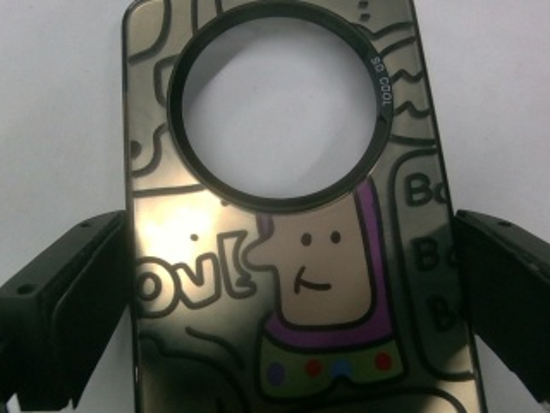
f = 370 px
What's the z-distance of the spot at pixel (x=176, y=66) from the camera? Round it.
About 9 cm
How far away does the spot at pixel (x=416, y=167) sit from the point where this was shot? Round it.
About 9 cm
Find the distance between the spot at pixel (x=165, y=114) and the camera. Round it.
About 8 cm
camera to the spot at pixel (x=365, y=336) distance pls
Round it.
About 9 cm
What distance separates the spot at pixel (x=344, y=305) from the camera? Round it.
About 9 cm
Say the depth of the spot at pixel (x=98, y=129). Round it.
About 10 cm
